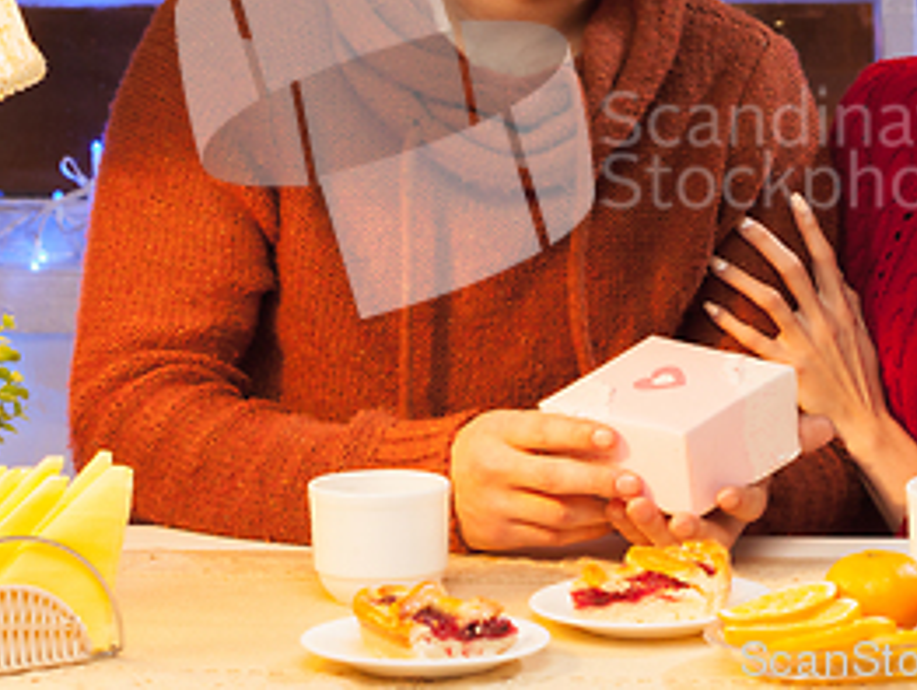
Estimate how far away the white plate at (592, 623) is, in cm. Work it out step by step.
Edges: (531, 596), (766, 593)
True size ≈ 13.2 cm
Size in the image = sqrt((766 - 531)^2 + (596 - 593)^2) = 235 px
Focal length ≈ 4440 px
Distance from the camera = focal length * true size / size in the image = 4440 * 13.2 / 235 = 249.4 cm
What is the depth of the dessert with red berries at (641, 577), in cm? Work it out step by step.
Edges: (570, 589), (731, 577)
True size ≈ 9.2 cm
Size in the image = sqrt((731 - 570)^2 + (589 - 577)^2) = 161 px
Distance from the camera = focal length * true size / size in the image = 4440 * 9.2 / 161 = 253.7 cm
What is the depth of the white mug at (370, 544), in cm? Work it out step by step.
Edges: (311, 536), (449, 536)
True size ≈ 7.9 cm
Size in the image = 449 - 311 = 138 px
Distance from the camera = focal length * true size / size in the image = 4440 * 7.9 / 138 = 254.2 cm
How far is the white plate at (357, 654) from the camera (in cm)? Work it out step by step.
Edges: (300, 643), (547, 645)
True size ≈ 13.6 cm
Size in the image = sqrt((547 - 300)^2 + (645 - 643)^2) = 247 px
Distance from the camera = focal length * true size / size in the image = 4440 * 13.6 / 247 = 244.5 cm
